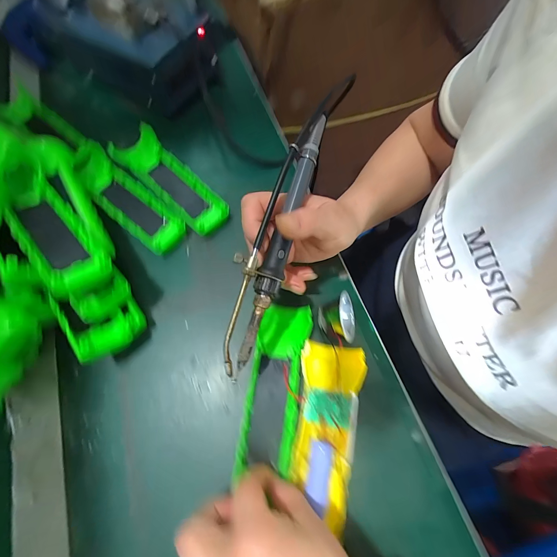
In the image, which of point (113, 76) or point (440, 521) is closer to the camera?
point (440, 521)

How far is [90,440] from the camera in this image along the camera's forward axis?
9.83 inches

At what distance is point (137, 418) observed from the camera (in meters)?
0.262

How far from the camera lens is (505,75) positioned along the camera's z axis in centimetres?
18.9

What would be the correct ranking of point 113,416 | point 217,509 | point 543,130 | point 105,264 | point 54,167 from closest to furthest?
point 543,130 < point 217,509 < point 105,264 < point 113,416 < point 54,167

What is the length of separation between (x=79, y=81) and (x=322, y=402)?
567 mm

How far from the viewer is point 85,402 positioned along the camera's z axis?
0.258 m

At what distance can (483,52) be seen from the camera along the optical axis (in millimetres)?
223

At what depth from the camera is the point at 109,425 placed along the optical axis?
0.839 feet

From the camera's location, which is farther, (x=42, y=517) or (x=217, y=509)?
(x=42, y=517)

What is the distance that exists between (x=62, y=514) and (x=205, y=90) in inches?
19.49

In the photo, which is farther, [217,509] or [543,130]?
[217,509]

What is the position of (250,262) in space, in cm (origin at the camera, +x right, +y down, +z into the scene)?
(-2.0, -1.1, 20.4)

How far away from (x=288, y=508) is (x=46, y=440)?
21.7 centimetres

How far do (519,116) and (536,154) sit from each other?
0.028 metres

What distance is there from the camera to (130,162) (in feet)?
1.118

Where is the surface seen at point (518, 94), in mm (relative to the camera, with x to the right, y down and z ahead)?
(153, -117, 182)

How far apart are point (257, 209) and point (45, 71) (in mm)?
493

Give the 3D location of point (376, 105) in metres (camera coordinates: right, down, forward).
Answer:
(0.253, -0.446, 0.735)

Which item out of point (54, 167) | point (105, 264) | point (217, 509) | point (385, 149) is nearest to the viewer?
point (217, 509)

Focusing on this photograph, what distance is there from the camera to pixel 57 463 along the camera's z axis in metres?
0.241

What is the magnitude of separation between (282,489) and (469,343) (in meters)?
0.174

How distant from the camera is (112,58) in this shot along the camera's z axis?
38.2 cm
